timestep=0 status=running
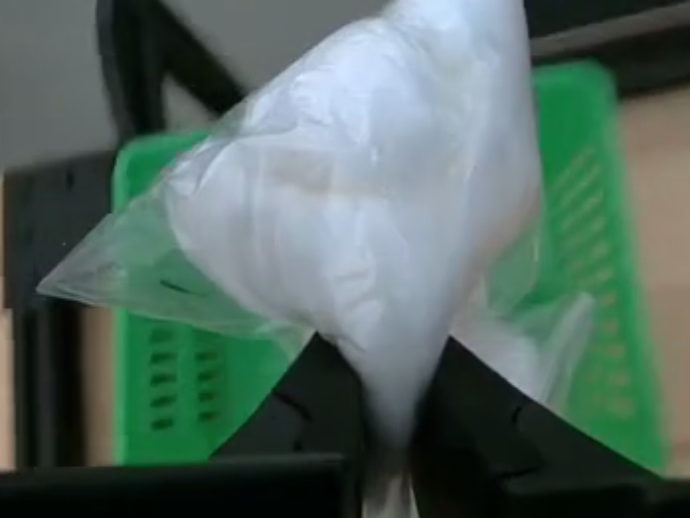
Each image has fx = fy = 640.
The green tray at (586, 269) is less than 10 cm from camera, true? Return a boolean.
false
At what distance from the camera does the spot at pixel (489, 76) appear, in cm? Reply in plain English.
Roughly 9.9 cm.
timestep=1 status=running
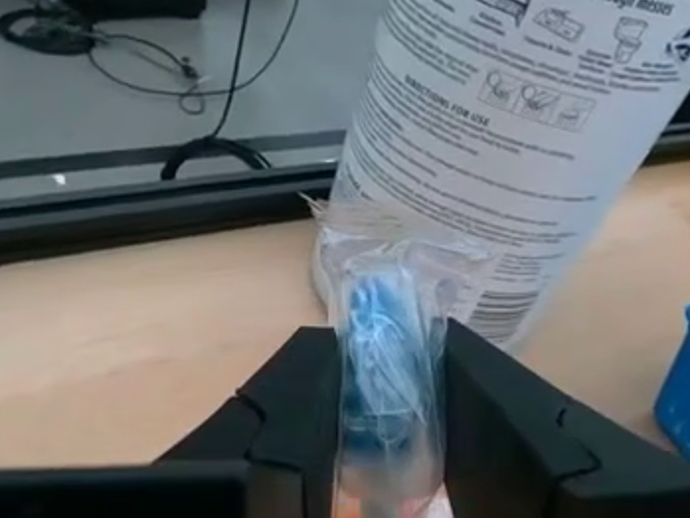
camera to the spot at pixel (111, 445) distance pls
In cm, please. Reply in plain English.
That's 22.4 cm.
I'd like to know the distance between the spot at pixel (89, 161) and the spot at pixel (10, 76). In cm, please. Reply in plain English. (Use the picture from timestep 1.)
Roughly 43.2 cm.
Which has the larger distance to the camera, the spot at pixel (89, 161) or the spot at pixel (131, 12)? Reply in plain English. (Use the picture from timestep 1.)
It would be the spot at pixel (131, 12).
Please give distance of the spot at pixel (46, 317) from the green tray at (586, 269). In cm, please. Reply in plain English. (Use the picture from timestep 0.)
About 19.7 cm.
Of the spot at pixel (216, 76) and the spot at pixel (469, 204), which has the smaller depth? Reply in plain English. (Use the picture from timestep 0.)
The spot at pixel (469, 204) is the nearer one.
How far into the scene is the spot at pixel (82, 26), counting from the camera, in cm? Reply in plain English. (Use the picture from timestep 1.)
Depth: 193.2 cm.
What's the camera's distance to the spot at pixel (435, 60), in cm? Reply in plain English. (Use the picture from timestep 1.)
Its depth is about 19.2 cm.
